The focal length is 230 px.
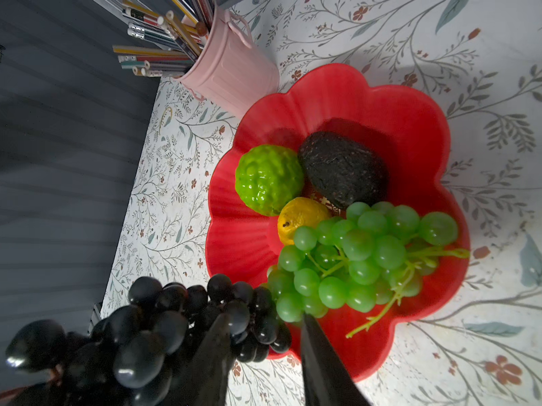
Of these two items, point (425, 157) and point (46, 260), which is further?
point (46, 260)

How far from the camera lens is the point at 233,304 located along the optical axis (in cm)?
14.7

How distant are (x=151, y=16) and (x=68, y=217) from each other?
51.5 cm

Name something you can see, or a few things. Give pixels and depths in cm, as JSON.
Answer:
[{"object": "ridged bright green glossy ball", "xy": [268, 178], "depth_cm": 21.3}, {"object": "black bumpy oval fruit", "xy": [343, 168], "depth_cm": 17.7}, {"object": "small yellow plastic fruit", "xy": [299, 214], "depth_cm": 19.8}]

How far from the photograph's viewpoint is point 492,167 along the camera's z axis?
16.7cm

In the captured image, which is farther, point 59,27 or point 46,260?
point 46,260

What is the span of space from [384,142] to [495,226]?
93 millimetres

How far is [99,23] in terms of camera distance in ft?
1.737

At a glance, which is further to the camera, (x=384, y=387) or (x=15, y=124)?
(x=15, y=124)

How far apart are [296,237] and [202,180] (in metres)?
0.270

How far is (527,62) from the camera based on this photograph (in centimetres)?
16.4

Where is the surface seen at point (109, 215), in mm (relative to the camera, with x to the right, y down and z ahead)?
(-441, 32, 612)

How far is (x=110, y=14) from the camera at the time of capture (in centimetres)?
54.3

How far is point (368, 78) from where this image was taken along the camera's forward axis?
0.776 ft

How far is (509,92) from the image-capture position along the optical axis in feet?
0.550

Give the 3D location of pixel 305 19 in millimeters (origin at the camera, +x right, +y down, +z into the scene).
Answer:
(46, -233, 304)

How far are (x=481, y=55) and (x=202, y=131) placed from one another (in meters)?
0.382

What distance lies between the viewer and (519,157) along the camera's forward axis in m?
0.160
